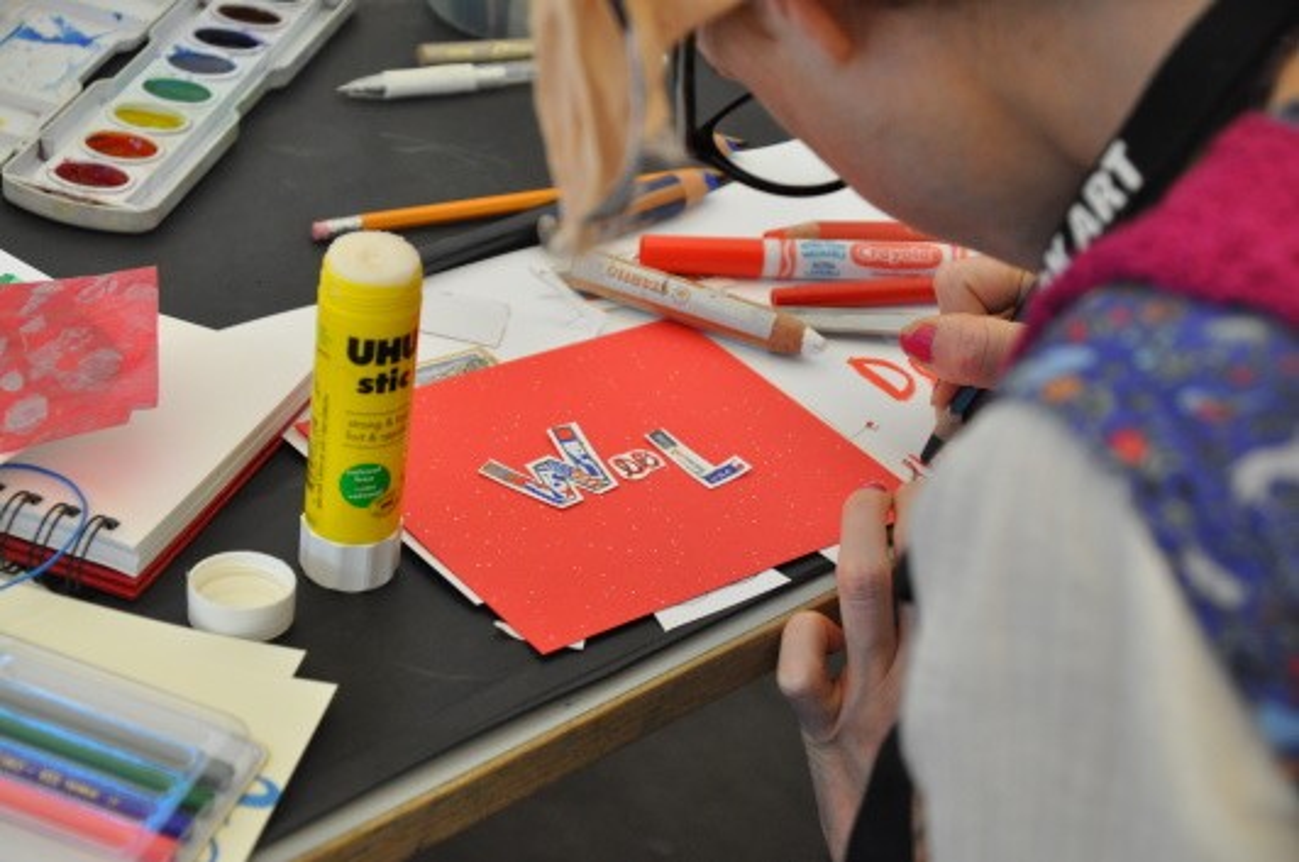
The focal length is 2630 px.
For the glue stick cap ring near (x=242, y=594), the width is 32 mm.
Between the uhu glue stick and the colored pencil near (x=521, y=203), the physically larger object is the colored pencil.
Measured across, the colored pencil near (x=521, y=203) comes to 6 mm.
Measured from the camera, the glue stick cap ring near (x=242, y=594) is 782 mm away.
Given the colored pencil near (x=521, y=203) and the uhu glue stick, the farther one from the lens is the colored pencil.
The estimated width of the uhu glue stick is 29 mm.
